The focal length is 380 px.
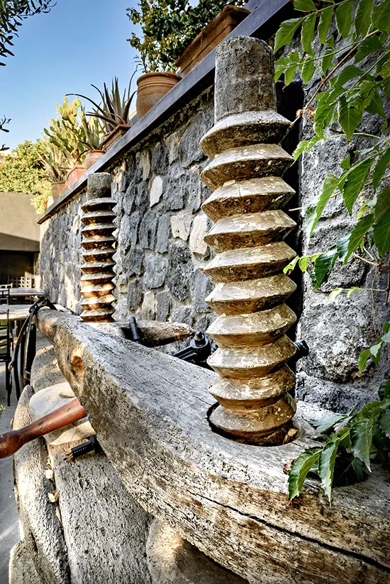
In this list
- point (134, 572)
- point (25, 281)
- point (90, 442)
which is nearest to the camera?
point (134, 572)

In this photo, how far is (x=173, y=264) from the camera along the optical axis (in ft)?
7.86

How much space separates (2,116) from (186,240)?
159 cm

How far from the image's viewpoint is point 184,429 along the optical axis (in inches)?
21.0

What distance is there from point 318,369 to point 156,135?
2.03m

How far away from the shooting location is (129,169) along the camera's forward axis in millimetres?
3146

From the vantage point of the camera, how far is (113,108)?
12.4 feet

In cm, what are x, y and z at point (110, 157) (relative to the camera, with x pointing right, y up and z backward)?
(-73, 116, -329)

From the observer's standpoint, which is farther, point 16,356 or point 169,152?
point 16,356

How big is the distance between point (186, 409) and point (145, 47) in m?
3.38

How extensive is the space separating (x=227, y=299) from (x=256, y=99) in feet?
0.94

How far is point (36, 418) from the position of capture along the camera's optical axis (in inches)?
47.7

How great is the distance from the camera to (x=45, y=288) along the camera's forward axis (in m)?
7.27

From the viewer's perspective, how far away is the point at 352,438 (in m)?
0.45

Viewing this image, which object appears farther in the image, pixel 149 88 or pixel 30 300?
pixel 30 300

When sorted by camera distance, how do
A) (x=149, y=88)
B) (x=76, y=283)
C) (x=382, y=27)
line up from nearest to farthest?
1. (x=382, y=27)
2. (x=149, y=88)
3. (x=76, y=283)

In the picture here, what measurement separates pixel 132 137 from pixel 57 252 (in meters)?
3.81

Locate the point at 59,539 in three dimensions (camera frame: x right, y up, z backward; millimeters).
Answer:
(-271, -497, -761)

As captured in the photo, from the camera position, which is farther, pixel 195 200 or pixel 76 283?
pixel 76 283

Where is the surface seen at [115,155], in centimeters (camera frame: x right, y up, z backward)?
(-67, 115, -321)

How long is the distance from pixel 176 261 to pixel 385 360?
4.94ft

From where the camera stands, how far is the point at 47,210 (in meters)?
6.70

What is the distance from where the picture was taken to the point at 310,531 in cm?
39
